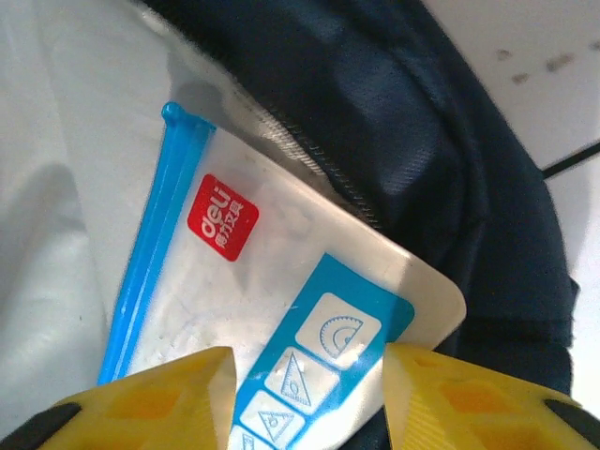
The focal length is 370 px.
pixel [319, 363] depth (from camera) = 10.3 cm.
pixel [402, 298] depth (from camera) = 9.5 cm.
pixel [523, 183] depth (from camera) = 12.0 cm.
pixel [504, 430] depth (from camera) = 5.7 cm.
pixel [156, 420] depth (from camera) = 6.1 cm.
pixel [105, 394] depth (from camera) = 6.8 cm.
